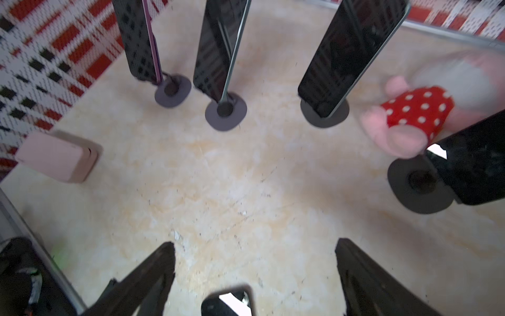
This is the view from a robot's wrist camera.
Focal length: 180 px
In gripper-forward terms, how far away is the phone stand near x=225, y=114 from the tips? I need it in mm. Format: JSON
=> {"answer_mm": 287}
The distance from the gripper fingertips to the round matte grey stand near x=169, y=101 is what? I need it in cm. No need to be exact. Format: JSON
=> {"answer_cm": 39}
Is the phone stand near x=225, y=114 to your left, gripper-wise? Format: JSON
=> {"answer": true}
